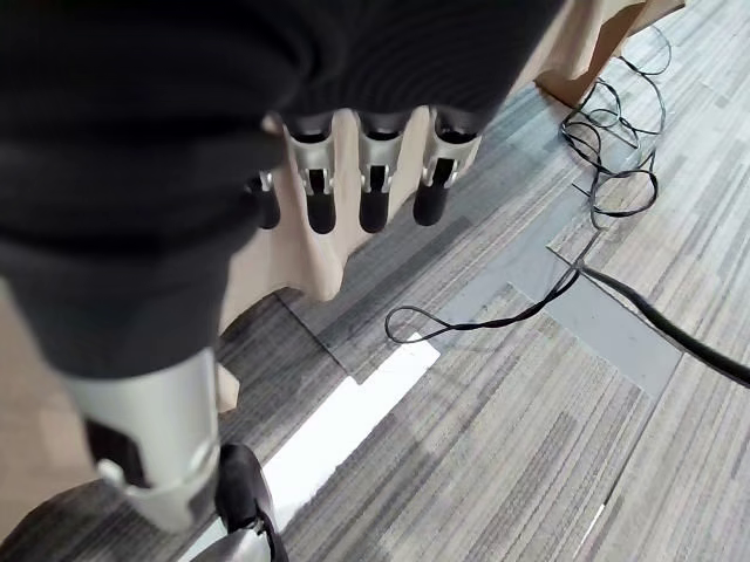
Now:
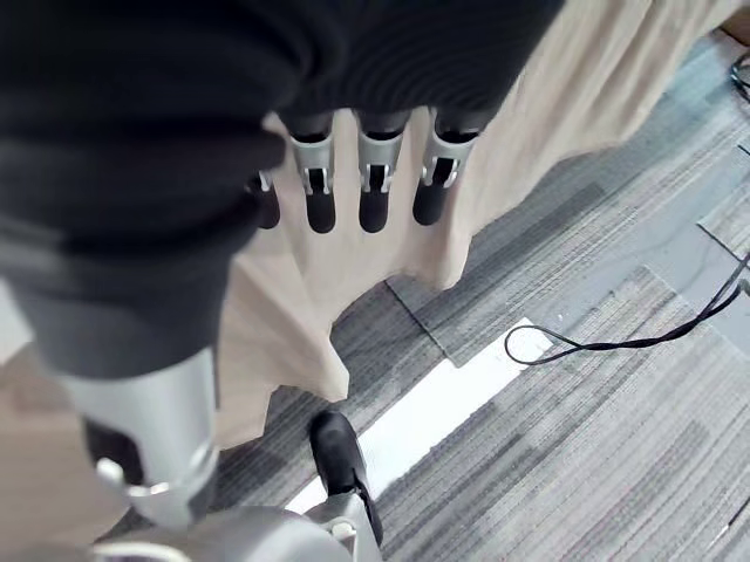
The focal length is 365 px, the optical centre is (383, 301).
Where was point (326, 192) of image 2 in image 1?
on the gripper
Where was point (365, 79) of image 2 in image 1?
on the gripper
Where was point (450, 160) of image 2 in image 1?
on the gripper
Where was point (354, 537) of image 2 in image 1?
out of view
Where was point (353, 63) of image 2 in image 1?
on the gripper
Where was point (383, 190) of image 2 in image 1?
on the gripper
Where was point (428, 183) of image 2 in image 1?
on the gripper
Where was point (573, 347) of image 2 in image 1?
on the gripper
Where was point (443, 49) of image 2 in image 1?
on the gripper
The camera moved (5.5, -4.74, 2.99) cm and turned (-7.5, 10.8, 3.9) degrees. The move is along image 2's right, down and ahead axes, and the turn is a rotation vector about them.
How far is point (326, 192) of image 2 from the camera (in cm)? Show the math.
In image 1: it moves with the camera, so can't triangulate
Estimated depth ≈ 16.9 cm
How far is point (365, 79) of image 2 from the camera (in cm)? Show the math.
In image 1: it moves with the camera, so can't triangulate
Estimated depth ≈ 6.8 cm
